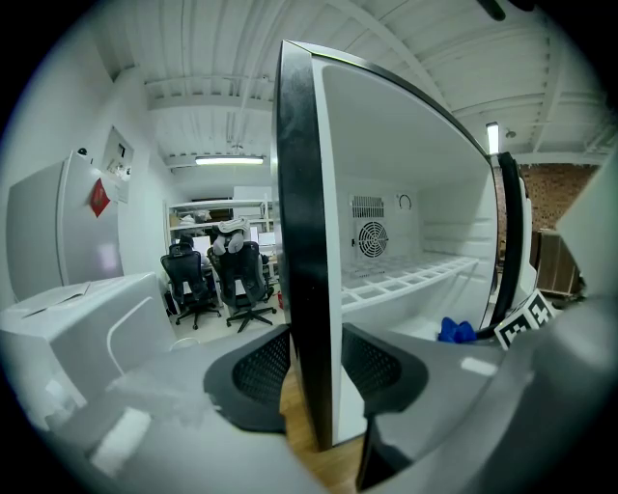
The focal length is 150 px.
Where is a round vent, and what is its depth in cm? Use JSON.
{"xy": [372, 235], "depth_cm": 31.0}
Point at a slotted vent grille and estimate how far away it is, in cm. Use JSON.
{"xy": [365, 206], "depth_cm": 31.2}
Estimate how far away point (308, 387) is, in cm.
8.6
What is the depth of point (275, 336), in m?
0.076
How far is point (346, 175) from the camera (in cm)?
28.1
